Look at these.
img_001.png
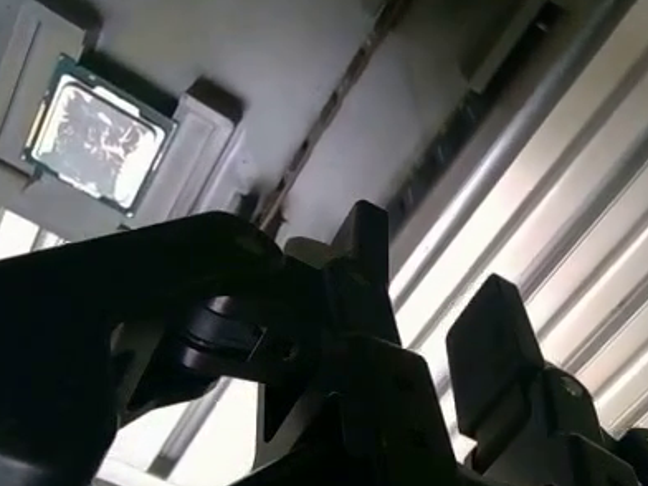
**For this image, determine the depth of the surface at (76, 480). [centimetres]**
6.7

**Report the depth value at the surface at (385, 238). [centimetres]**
13.5

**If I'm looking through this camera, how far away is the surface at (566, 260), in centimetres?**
23.4

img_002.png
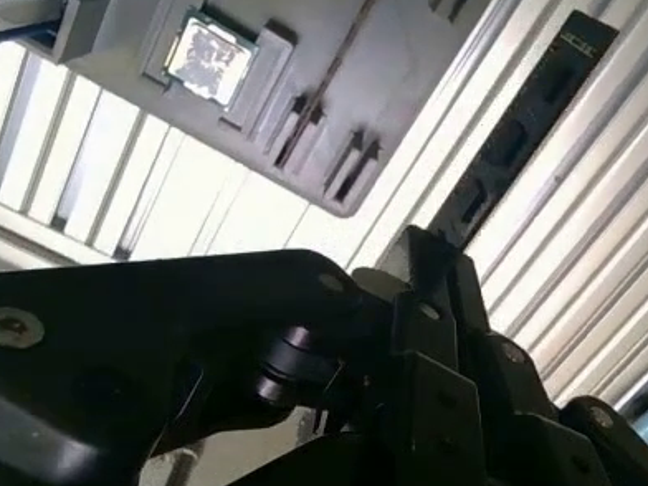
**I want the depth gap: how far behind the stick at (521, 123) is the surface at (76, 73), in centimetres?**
22.6

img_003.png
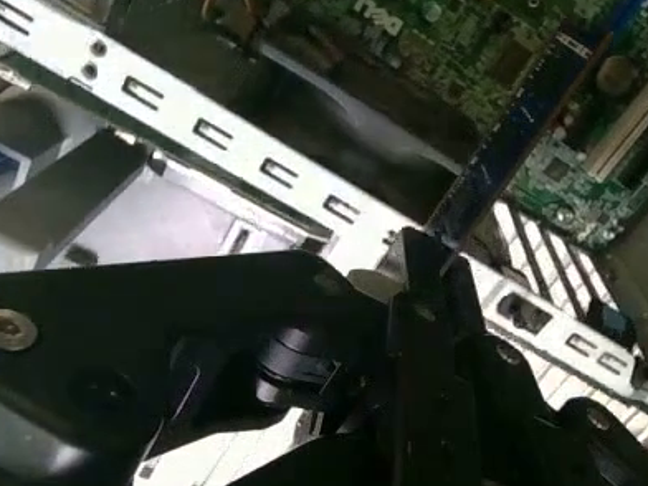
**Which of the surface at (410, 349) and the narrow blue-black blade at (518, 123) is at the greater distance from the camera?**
narrow blue-black blade at (518, 123)

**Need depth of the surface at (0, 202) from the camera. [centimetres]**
27.5

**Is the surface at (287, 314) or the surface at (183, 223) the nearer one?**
surface at (287, 314)

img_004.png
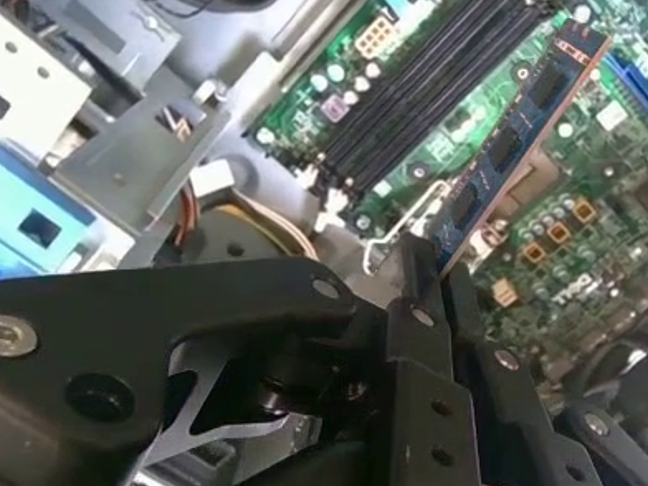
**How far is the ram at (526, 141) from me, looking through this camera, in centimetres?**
13.6

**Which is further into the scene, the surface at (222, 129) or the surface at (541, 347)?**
surface at (541, 347)

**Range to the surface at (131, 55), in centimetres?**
30.5

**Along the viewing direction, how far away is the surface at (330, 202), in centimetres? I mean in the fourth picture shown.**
35.5

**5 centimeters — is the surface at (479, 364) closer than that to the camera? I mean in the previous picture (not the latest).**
no

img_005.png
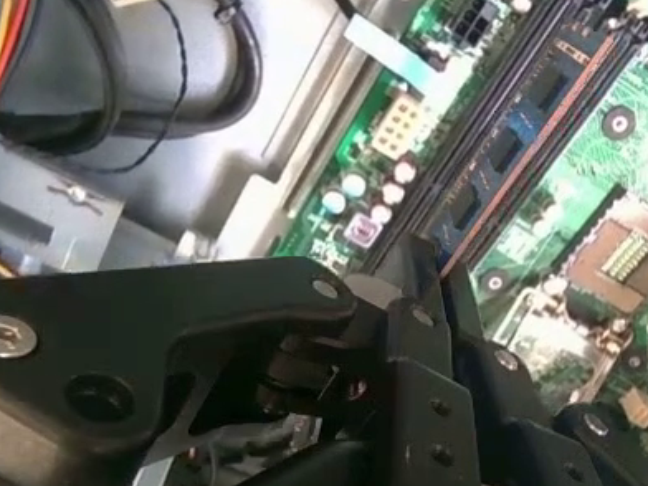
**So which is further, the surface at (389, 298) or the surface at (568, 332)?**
surface at (568, 332)

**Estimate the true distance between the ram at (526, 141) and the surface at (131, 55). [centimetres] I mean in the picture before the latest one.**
21.9

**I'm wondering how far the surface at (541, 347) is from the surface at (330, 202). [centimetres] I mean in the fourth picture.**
16.6

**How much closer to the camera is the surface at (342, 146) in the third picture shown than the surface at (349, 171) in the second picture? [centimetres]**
13.1

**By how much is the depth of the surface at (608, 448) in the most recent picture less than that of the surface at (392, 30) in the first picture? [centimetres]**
9.3

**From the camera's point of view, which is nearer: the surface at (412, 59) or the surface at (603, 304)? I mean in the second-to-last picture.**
surface at (412, 59)

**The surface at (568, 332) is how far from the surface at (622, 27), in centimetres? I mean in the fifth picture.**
11.7

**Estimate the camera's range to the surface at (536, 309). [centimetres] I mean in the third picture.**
21.6

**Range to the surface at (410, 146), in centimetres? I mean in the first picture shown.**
21.1

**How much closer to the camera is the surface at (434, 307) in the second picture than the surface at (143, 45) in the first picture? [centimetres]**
8.5

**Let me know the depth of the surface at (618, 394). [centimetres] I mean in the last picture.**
27.0

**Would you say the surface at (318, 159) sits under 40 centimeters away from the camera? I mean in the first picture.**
yes

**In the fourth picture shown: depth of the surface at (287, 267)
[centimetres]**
11.2

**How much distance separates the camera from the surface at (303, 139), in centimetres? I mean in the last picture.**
24.5

